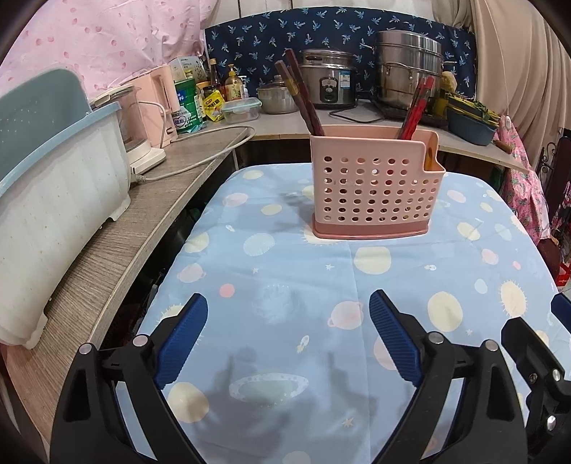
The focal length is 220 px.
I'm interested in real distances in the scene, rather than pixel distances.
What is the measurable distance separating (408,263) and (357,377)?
163 millimetres

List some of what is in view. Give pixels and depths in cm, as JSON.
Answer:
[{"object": "planet-print tablecloth", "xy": [286, 249], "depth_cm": 30.4}, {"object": "pink holder", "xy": [373, 184], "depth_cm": 25.1}]

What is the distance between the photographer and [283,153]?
26.77 inches

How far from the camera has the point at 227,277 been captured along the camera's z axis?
0.910 feet

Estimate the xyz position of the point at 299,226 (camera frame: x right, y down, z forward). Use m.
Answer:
(0.022, -0.009, 0.338)

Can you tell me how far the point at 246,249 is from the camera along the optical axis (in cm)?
31.1

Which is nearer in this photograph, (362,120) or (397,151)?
(397,151)

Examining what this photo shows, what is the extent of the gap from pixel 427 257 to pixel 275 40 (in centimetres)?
115.0

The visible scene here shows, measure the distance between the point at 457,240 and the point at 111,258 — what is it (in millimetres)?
507

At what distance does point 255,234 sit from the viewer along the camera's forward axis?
0.334 m

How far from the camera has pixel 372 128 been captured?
10.24 inches

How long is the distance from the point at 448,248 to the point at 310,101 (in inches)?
10.92

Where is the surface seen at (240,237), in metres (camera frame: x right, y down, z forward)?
(-0.068, 0.008, 0.332)

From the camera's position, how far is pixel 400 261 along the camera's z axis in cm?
26.4

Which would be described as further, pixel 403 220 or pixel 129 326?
pixel 129 326

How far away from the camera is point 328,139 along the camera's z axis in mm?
223

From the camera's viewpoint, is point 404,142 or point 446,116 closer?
point 404,142

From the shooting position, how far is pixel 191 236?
34.7cm
